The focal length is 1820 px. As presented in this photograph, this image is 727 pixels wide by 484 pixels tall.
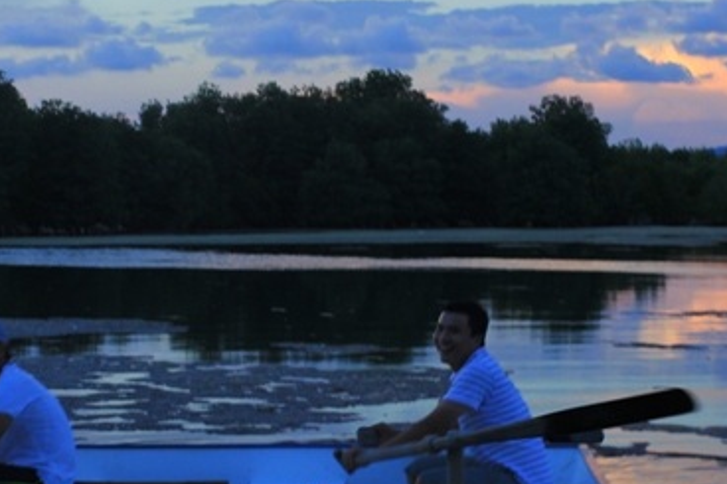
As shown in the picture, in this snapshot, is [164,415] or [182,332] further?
[182,332]

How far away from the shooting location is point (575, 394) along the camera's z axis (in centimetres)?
2021

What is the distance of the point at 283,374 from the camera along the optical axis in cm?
2271

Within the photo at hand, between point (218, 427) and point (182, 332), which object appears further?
point (182, 332)

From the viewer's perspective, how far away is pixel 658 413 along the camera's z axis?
38.1 ft

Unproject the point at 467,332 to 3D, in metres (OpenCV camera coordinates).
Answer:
(0.64, 0.56, 11.21)

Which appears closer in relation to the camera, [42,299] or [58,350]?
[58,350]

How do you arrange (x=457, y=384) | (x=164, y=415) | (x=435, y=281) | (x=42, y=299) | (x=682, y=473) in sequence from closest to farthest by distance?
(x=457, y=384)
(x=682, y=473)
(x=164, y=415)
(x=42, y=299)
(x=435, y=281)

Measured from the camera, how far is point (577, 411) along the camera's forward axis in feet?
37.5

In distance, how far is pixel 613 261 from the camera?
61.9 metres

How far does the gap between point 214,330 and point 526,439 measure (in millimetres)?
18936

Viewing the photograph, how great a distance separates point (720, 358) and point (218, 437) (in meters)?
10.3

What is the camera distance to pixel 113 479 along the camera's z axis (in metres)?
12.8

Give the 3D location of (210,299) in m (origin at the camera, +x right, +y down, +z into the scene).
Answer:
(-3.28, 1.23, 39.03)

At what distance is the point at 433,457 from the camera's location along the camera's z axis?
38.2 ft

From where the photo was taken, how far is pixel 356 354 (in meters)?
25.6

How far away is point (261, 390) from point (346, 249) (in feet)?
184

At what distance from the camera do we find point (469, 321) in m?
11.2

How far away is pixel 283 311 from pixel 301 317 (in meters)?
1.67

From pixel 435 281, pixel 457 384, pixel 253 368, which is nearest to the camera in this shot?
pixel 457 384

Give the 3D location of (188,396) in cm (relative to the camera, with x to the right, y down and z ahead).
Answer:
(-194, 171, 2018)

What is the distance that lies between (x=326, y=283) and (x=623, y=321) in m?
14.9

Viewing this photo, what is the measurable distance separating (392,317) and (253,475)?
20.6 m
